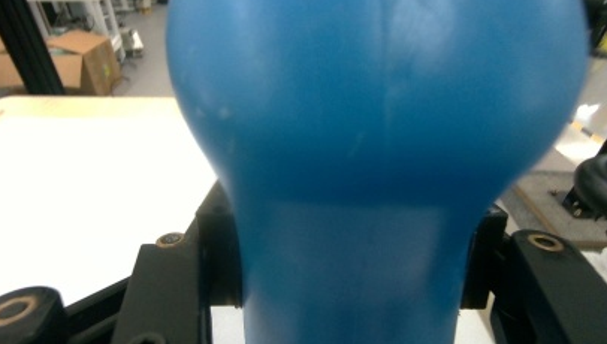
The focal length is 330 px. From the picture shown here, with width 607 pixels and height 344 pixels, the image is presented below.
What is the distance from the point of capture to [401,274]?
62 millimetres

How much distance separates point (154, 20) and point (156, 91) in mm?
2186

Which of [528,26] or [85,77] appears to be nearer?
[528,26]

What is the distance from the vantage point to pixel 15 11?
0.802 meters

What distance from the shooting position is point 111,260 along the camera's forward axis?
24.4 centimetres

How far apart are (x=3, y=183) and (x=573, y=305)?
0.428 m

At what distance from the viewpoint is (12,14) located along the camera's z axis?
31.60 inches

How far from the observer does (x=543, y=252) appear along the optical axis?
68 millimetres

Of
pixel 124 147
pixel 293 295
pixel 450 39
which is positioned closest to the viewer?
pixel 450 39

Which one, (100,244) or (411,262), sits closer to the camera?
(411,262)

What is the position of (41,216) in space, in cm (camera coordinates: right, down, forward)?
(-22.9, 3.9, 28.0)

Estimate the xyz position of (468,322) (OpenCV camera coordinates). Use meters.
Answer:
(0.110, 0.100, 0.214)

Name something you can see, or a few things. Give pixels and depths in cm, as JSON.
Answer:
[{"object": "bottle", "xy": [373, 165], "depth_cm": 4.9}]

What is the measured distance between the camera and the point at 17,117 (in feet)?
1.425

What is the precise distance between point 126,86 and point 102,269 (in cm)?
238.6

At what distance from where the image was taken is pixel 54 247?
0.829ft

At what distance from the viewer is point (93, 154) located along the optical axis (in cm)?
36.1

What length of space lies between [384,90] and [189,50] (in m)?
0.031
